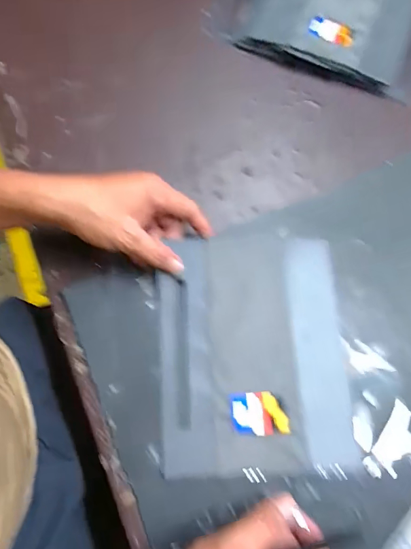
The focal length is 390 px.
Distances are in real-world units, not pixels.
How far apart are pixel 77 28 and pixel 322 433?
1296mm

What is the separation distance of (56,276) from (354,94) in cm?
39.5

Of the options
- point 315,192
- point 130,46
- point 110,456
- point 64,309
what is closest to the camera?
point 110,456

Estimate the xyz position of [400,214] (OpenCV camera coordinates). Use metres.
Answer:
(0.200, -0.061, 0.423)

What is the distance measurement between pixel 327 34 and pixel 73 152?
0.33 m

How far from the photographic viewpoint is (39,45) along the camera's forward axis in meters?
1.22

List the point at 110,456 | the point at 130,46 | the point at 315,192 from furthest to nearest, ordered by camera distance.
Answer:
the point at 130,46
the point at 315,192
the point at 110,456

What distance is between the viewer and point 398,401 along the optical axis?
376 millimetres

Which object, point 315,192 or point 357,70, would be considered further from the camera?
point 357,70

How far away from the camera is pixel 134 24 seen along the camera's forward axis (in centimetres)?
111.5

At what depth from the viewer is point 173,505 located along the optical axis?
0.33 meters

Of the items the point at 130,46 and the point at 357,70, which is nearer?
the point at 357,70

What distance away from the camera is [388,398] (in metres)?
0.38

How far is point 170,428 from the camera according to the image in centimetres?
35.1

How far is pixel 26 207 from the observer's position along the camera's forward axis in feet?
1.07

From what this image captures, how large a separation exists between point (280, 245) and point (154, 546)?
0.977ft

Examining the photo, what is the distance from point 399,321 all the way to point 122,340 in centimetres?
27.5

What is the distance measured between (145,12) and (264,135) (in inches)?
35.42

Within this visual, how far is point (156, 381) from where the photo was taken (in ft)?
1.19

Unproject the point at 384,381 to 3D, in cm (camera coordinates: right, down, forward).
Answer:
(16.9, 10.3, 38.3)

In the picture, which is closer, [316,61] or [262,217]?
[262,217]

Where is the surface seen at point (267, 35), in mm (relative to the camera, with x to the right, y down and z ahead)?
(74, -294, 499)

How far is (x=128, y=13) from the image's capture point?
1091 mm
